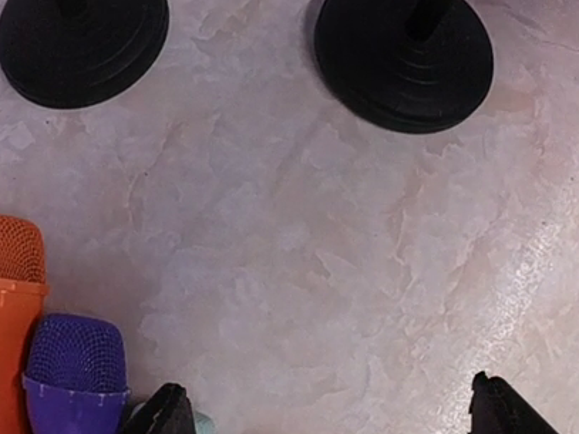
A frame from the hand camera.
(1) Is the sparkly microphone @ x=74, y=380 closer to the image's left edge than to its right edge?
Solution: Yes
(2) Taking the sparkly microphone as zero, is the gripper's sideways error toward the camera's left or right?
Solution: Right
